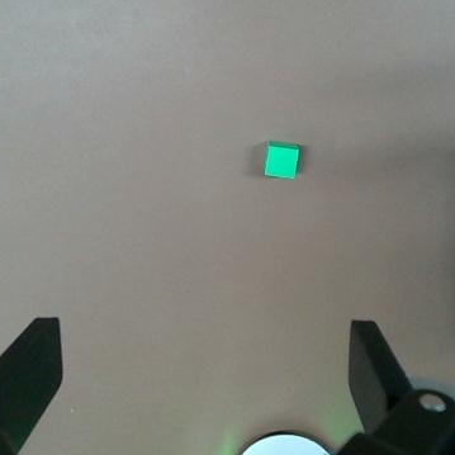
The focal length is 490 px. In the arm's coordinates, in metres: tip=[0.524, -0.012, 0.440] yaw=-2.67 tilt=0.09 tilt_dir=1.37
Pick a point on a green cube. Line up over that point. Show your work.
Green cube: pixel (281, 153)
Going straight down, the gripper lands at: (248, 161)
Gap right in the picture ~ 0.038 m
Gap up in the picture ~ 0.011 m
Picture right, in the arm's axes = (cos(yaw), sin(yaw)) = (cos(-2.67), sin(-2.67)) = (-0.891, -0.454)
Picture up, in the arm's axes = (-sin(yaw), cos(yaw)) = (0.454, -0.891)
Move = gap right * picture right + gap up * picture up = 0.038 * (-0.891, -0.454) + 0.011 * (0.454, -0.891) = (-0.029, -0.027) m
Target = tip + move = (0.524, -0.012) + (-0.029, -0.027) = (0.495, -0.039) m
Length of the move = sqrt((-0.029)**2 + (-0.027)**2) = 0.040 m
Lined up before moving (within 0.02 m)? 0.040 >= 0.02, so no
